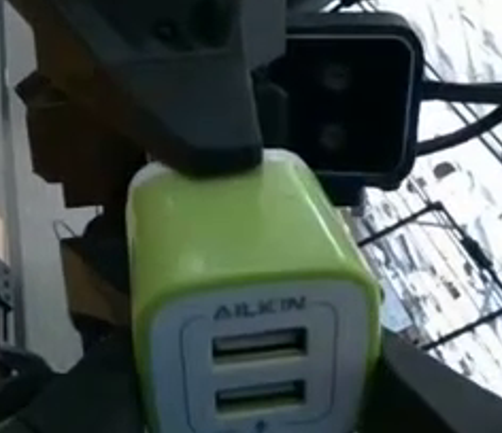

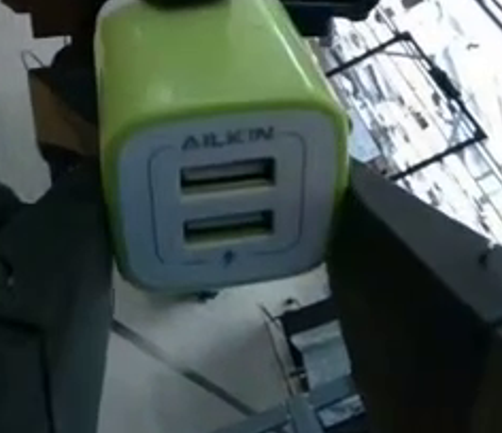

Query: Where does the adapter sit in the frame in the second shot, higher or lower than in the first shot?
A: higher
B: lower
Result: A
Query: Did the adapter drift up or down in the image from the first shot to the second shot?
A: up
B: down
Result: A
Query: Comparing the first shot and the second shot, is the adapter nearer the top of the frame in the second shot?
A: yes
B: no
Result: A
